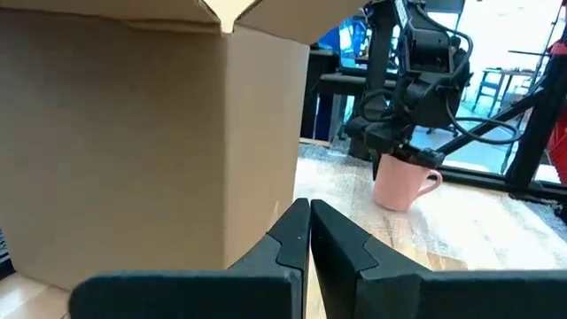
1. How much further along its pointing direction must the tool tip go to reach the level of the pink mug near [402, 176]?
357 mm.
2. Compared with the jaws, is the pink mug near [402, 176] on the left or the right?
Right.
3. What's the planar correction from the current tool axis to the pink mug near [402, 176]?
188 mm to the right / 134 mm down.
